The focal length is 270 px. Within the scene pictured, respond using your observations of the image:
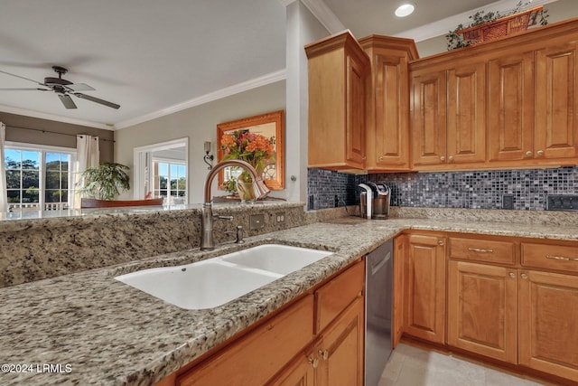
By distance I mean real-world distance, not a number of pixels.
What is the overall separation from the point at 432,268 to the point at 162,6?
291 cm

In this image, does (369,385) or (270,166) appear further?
(270,166)

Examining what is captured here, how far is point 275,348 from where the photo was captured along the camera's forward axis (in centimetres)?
68

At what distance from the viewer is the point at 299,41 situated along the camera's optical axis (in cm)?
202

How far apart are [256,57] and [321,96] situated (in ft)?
4.91

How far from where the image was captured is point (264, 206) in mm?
1556

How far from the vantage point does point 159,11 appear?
90.3 inches

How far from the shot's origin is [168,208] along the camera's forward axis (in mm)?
1195

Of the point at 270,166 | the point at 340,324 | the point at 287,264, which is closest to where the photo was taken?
the point at 340,324

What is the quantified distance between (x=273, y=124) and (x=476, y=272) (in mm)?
2619

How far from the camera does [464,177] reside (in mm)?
2311

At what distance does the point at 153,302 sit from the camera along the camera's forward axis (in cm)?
62

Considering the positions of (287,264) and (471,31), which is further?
(471,31)

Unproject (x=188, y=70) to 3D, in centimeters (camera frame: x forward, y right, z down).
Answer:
(343, -127, -154)

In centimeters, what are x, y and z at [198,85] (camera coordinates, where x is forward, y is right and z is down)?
(386, -129, -153)

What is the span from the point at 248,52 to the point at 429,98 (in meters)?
1.93

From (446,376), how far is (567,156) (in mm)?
1598

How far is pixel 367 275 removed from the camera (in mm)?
1299

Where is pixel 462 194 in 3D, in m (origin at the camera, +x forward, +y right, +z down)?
(2.31, 1.48, 0.02)

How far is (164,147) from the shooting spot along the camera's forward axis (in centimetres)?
501

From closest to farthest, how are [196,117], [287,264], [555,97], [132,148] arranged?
[287,264], [555,97], [196,117], [132,148]

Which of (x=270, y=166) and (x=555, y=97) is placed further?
(x=270, y=166)

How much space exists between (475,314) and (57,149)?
6853 mm
